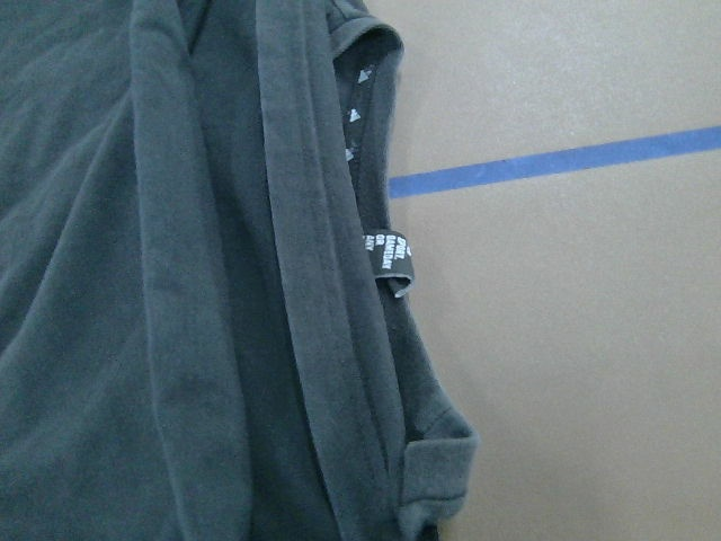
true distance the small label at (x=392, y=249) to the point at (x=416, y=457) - 8 cm
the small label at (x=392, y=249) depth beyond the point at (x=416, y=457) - 3 cm
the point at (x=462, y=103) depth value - 23 cm
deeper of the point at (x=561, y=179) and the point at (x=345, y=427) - the point at (x=561, y=179)
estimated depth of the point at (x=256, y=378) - 19 cm
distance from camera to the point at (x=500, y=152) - 22 cm
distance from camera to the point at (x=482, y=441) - 18 cm
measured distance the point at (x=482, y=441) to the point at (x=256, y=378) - 8 cm
